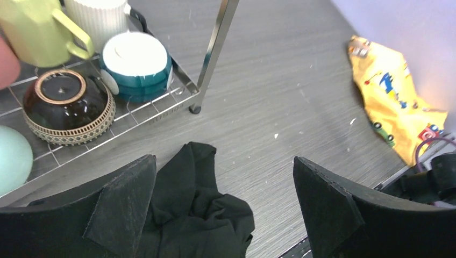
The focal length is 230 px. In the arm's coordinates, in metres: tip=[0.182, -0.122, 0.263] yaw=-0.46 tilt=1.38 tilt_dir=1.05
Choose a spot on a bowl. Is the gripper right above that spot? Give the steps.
Bowl: pixel (69, 105)
Going straight down, the gripper lands at: (182, 210)
Error right in the picture: about -0.157 m
Error up in the picture: about 0.107 m
Picture right, in the arm's axes = (cos(yaw), sin(yaw)) = (cos(-0.46), sin(-0.46)) = (0.896, -0.444)
Picture up, in the arm's axes = (-sin(yaw), cos(yaw)) = (0.444, 0.896)
Move = error right * picture right + error up * picture up = -0.157 * (0.896, -0.444) + 0.107 * (0.444, 0.896) = (-0.093, 0.166) m
Target = tip + move = (0.182, -0.122) + (-0.093, 0.166) = (0.089, 0.044) m
Distance to move = sqrt((-0.093)^2 + 0.166^2) = 0.190 m
Lined up (within 0.02 m)? 0.190 >= 0.02, so no
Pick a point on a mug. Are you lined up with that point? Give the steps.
Mug: pixel (35, 23)
Going straight down, the gripper lands at: (182, 210)
Error right in the picture: about -0.215 m
Error up in the picture: about 0.202 m
Picture right, in the arm's axes = (cos(yaw), sin(yaw)) = (cos(-0.46), sin(-0.46)) = (0.896, -0.444)
Picture up, in the arm's axes = (-sin(yaw), cos(yaw)) = (0.444, 0.896)
Move = error right * picture right + error up * picture up = -0.215 * (0.896, -0.444) + 0.202 * (0.444, 0.896) = (-0.103, 0.276) m
Target = tip + move = (0.182, -0.122) + (-0.103, 0.276) = (0.079, 0.154) m
Distance to move = sqrt((-0.103)^2 + 0.276^2) = 0.295 m
Lined up (within 0.02 m)? 0.295 >= 0.02, so no
